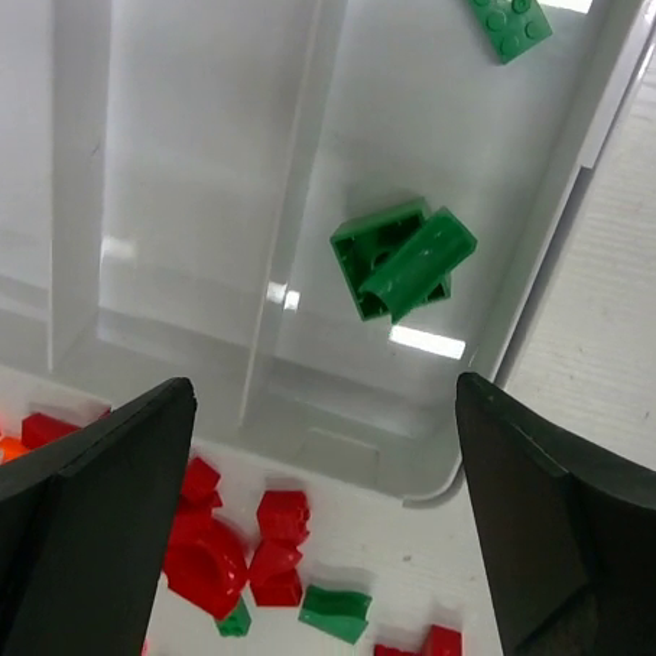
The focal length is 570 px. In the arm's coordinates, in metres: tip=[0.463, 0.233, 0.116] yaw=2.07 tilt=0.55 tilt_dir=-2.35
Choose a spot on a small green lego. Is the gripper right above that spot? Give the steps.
Small green lego: at (335, 613)
Going straight down, the gripper lands at: (354, 318)
Error right in the picture ≈ -0.015 m
Error up in the picture ≈ -0.169 m
Picture right, in the arm's axes = (cos(yaw), sin(yaw)) = (cos(2.07), sin(2.07)) = (-0.479, 0.878)
Picture up, in the arm's axes = (-sin(yaw), cos(yaw)) = (-0.878, -0.479)
Move = error right × picture right + error up × picture up = -0.015 × (-0.479, 0.878) + (-0.169) × (-0.878, -0.479) = (0.156, 0.068) m
Goal = tip + move = (0.463, 0.233) + (0.156, 0.068) = (0.619, 0.301) m
Length of the move = √(0.156² + 0.068²) = 0.170 m
Lined up (within 0.02 m)? 0.170 ≥ 0.02, so no
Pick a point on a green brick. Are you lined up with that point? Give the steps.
Green brick: at (236, 626)
Going straight down, the gripper lands at: (354, 318)
Error right in the picture ≈ -0.071 m
Error up in the picture ≈ -0.195 m
Picture right, in the arm's axes = (cos(yaw), sin(yaw)) = (cos(2.07), sin(2.07)) = (-0.479, 0.878)
Picture up, in the arm's axes = (-sin(yaw), cos(yaw)) = (-0.878, -0.479)
Move = error right × picture right + error up × picture up = -0.071 × (-0.479, 0.878) + (-0.195) × (-0.878, -0.479) = (0.205, 0.031) m
Goal = tip + move = (0.463, 0.233) + (0.205, 0.031) = (0.668, 0.264) m
Length of the move = √(0.205² + 0.031²) = 0.207 m
Lined up (within 0.02 m)? 0.207 ≥ 0.02, so no
